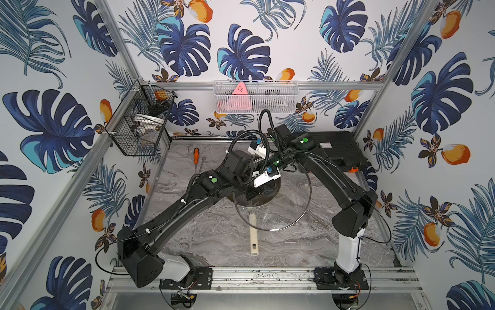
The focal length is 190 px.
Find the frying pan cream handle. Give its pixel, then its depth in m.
(252, 218), 0.833 m
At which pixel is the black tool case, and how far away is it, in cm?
(341, 144), 113.4 cm
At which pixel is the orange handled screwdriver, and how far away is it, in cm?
(196, 155), 115.0 cm
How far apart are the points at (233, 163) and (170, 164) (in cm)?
73.7
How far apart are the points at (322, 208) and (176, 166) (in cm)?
83.2
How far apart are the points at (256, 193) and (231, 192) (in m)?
0.107
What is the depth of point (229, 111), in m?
0.934
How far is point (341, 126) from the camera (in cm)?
118.5
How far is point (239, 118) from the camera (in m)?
1.135
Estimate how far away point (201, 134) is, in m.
1.302
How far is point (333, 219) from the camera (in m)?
0.552
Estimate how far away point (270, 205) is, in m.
0.967
